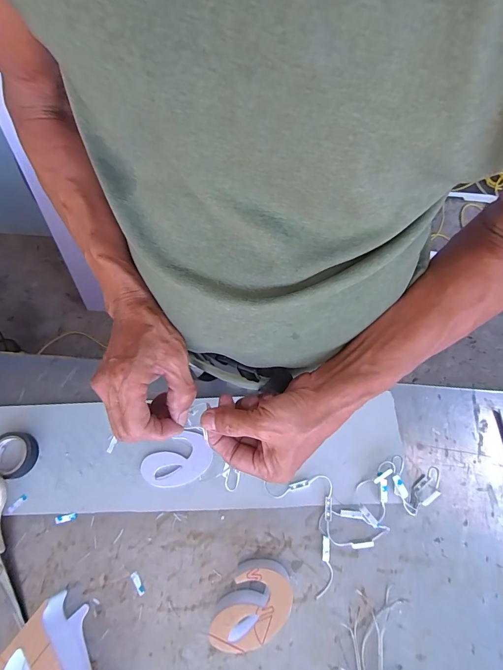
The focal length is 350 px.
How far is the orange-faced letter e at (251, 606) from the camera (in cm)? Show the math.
Opposite edges: (278, 562), (229, 653)
True span ≈ 11.4 cm
Span in pixels = sqrt((278 - 229)^2 + (653 - 562)^2) = 103 px
Distance = focal length * true span / span in pixels = 350 * 11.4 / 103 = 38.7 cm
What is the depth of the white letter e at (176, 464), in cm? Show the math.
Opposite edges: (146, 482), (207, 442)
True span ≈ 9.4 cm
Span in pixels = sqrt((207 - 146)^2 + (482 - 442)^2) = 73 px
Distance = focal length * true span / span in pixels = 350 * 9.4 / 73 = 45.1 cm
